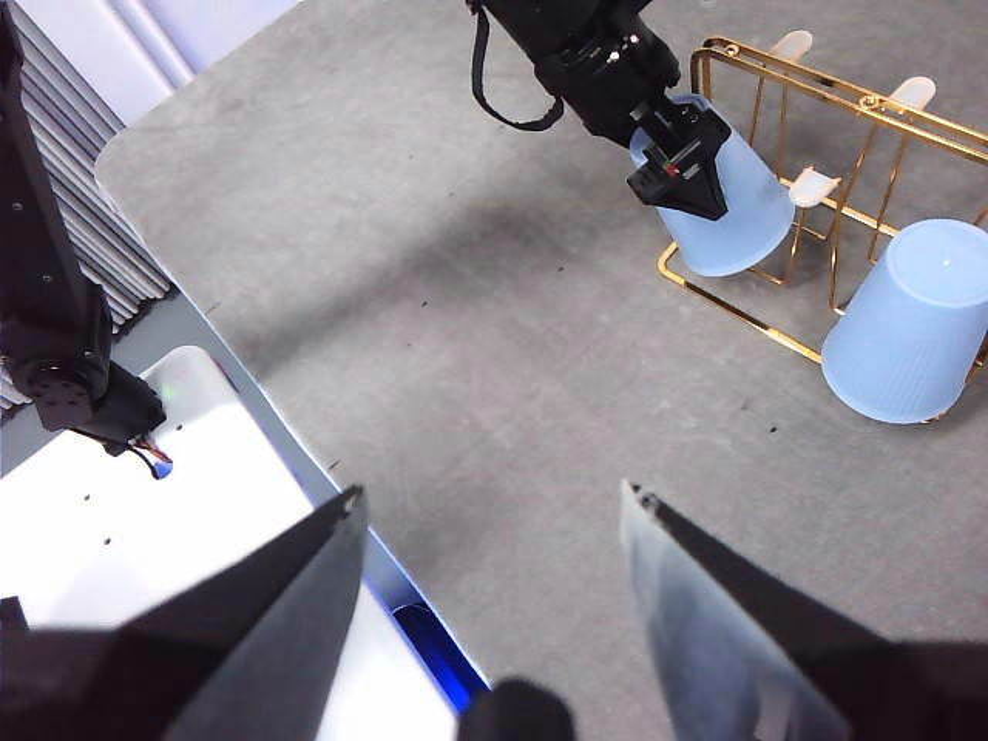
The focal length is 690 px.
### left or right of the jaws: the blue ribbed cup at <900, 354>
Right

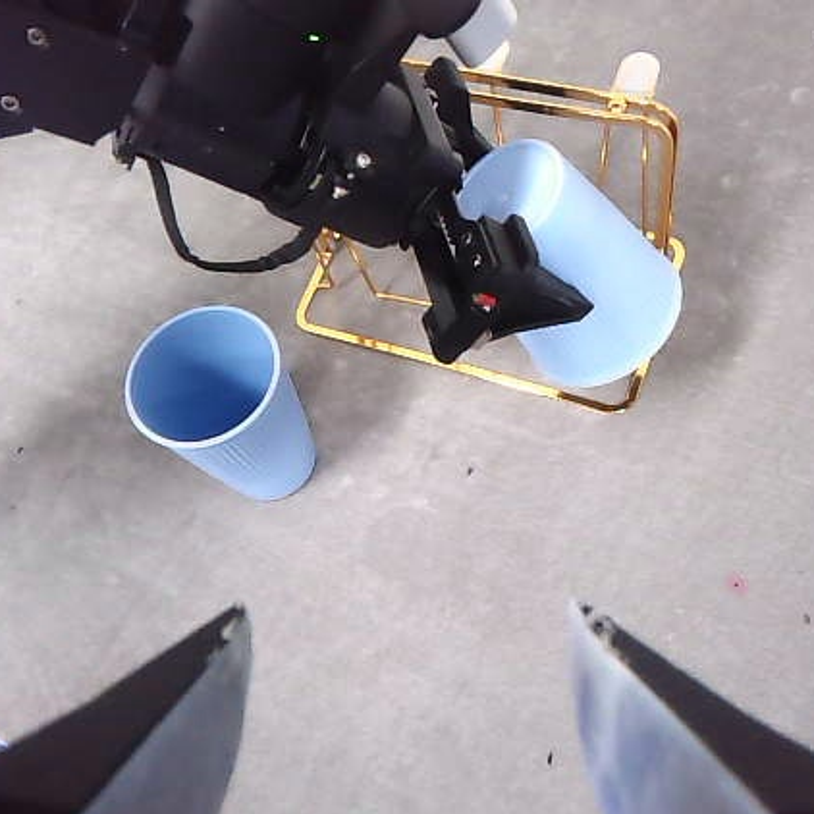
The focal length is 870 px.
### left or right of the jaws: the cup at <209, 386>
Left

